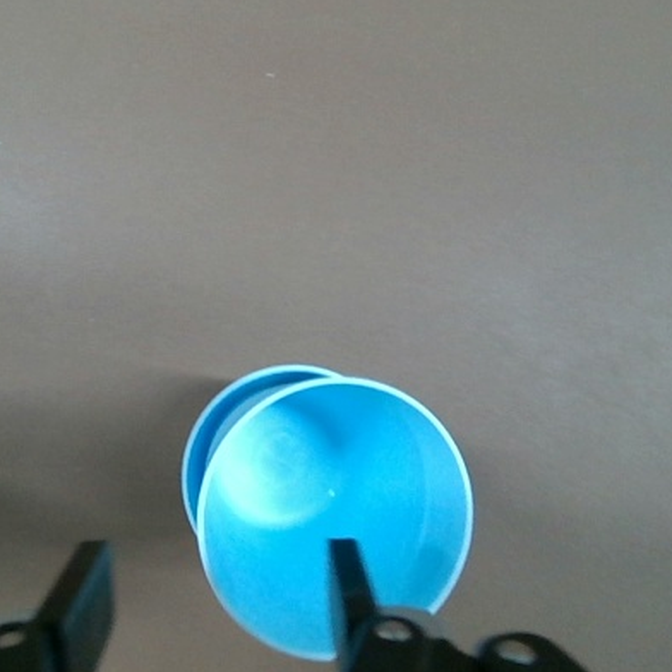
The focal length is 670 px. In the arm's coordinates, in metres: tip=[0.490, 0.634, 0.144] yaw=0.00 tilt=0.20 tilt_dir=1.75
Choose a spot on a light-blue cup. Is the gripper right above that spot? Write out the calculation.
Light-blue cup: at (306, 455)
Spot straight below the gripper: (245, 489)
Error right in the picture: about 0.025 m
Error up in the picture: about 0.014 m
Picture right, in the arm's axes = (cos(yaw), sin(yaw)) = (cos(0.00), sin(0.00)) = (1.000, 0.000)
Picture up, in the arm's axes = (-sin(yaw), cos(yaw)) = (0.000, 1.000)
Move = error right * picture right + error up * picture up = 0.025 * (1.000, 0.000) + 0.014 * (0.000, 1.000) = (0.025, 0.014) m
Goal = tip + move = (0.490, 0.634) + (0.025, 0.014) = (0.515, 0.648) m
Distance to move = sqrt(0.025^2 + 0.014^2) = 0.029 m
Lined up (within 0.02 m)? 0.029 >= 0.02, so no
